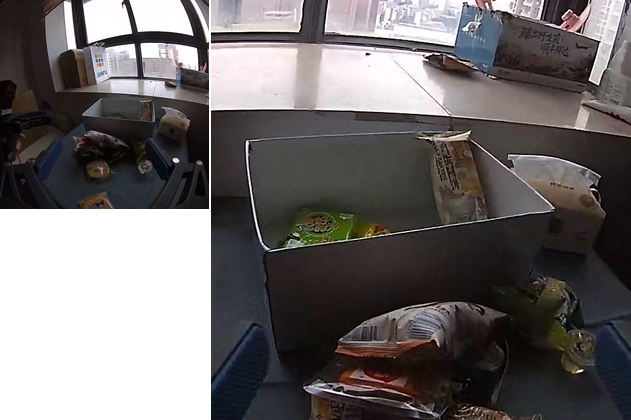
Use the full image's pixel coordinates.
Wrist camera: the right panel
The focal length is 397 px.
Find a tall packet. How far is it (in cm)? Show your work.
Position in the image: (459, 182)
Edge pixels: (431, 182), (477, 171)
Apparent size = sqrt((477 - 431)**2 + (182 - 171)**2) = 47 px
Physical size ~ 5.9 cm
Depth = focal length * physical size / apparent size = 397 * 5.9 / 47 = 49.8 cm
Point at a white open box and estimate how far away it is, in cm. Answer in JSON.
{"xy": [404, 260], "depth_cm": 33.3}
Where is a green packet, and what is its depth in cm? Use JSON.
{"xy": [317, 226], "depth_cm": 44.3}
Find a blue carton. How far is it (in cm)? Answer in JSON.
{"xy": [526, 47], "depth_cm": 86.6}
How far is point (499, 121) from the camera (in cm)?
60.0
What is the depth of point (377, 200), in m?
0.524
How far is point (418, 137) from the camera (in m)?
0.500
